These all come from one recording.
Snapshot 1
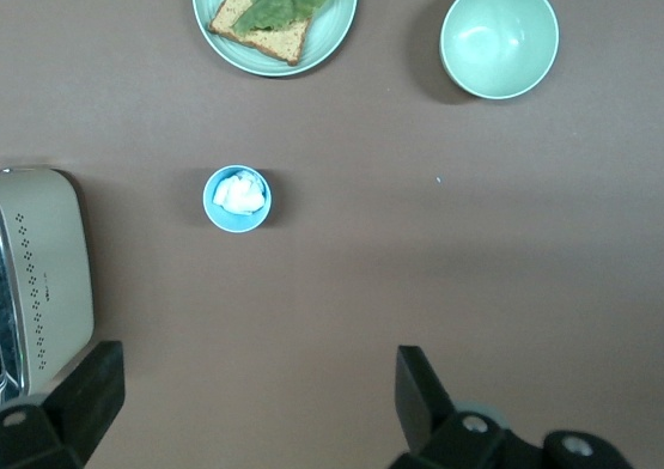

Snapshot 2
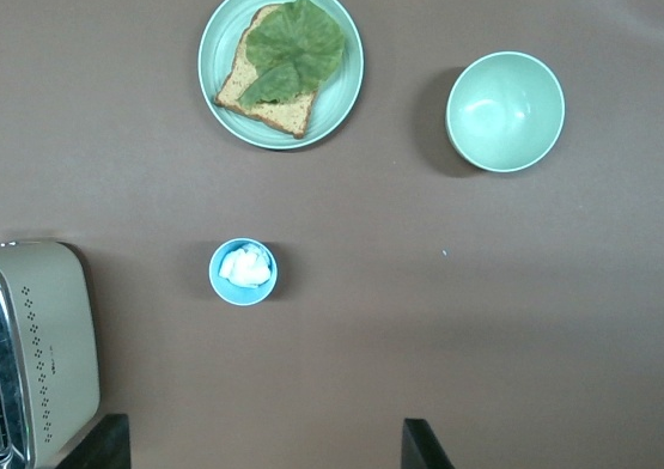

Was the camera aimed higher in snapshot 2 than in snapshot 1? yes
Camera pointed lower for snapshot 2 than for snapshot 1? no
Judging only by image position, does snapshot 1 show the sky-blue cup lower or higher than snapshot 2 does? higher
